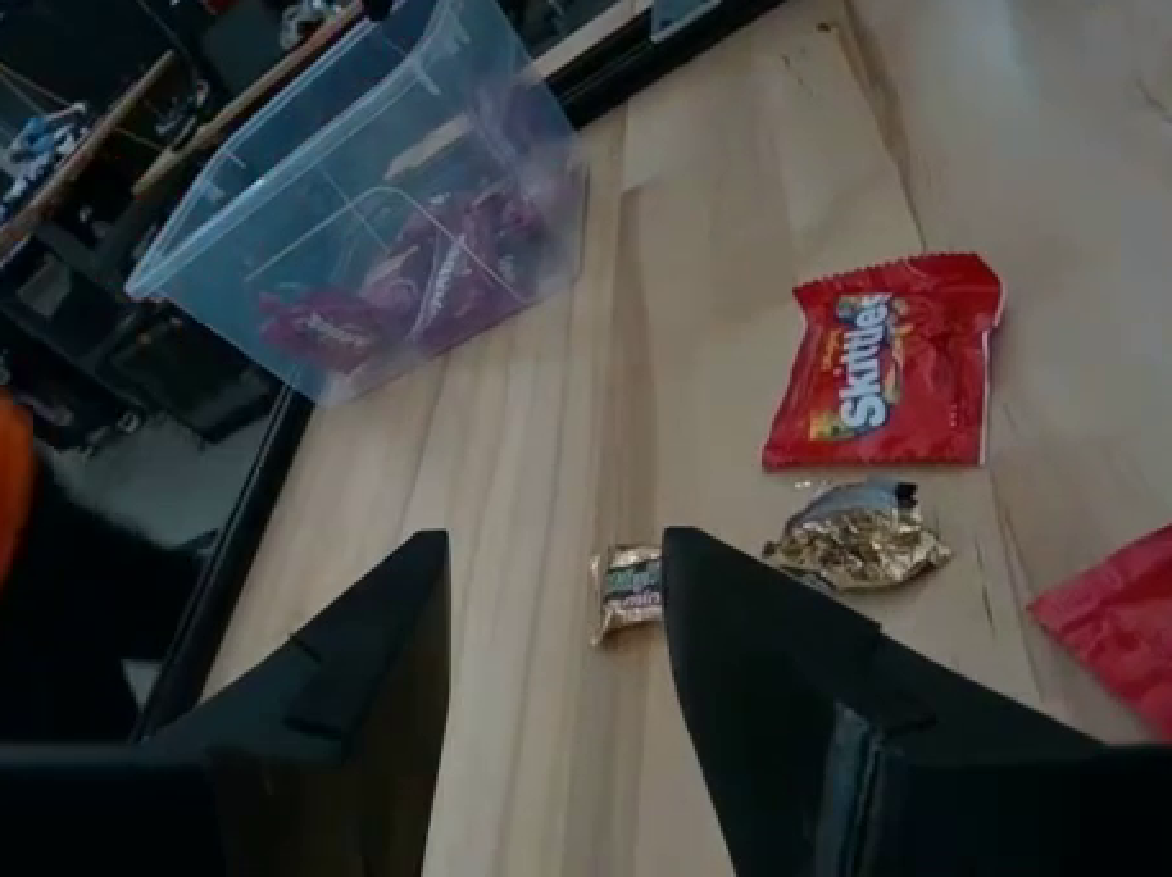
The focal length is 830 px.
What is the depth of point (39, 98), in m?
4.233
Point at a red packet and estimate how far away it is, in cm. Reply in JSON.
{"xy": [886, 367], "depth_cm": 27.0}
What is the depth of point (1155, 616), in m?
0.185
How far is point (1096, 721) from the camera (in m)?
0.186
